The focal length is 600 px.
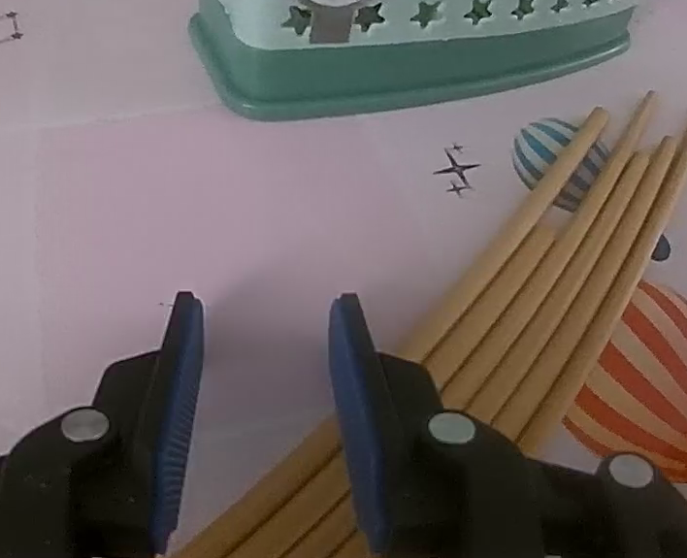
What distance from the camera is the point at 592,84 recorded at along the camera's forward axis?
21.0 centimetres

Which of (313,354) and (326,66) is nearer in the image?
(313,354)

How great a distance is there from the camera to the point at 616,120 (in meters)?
0.20

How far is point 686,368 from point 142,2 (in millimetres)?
222

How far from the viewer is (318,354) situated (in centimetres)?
13.5

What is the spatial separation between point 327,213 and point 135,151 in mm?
57

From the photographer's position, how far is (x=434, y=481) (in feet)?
0.26

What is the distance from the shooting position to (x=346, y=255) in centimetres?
15.1

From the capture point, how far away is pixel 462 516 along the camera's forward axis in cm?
7.0

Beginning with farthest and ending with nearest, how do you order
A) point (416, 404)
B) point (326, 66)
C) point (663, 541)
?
point (326, 66) → point (416, 404) → point (663, 541)

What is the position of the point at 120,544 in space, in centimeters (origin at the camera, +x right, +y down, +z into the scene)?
(-2.7, 3.6, 6.8)

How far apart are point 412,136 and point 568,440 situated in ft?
0.33

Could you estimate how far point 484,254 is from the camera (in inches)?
6.17

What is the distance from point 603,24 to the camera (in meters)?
0.21

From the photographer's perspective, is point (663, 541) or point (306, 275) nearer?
point (663, 541)

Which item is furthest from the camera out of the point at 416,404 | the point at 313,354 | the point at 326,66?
the point at 326,66

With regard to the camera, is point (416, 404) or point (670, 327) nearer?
point (416, 404)

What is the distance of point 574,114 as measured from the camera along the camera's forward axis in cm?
19.9

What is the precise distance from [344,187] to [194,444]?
0.267ft

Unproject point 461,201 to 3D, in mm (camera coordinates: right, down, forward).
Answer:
(34, -21, 168)

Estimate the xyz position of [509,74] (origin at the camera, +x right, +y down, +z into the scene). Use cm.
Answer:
(6.1, -7.0, 19.7)

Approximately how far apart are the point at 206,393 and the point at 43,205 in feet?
0.22

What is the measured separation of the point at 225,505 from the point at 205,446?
1.3 centimetres
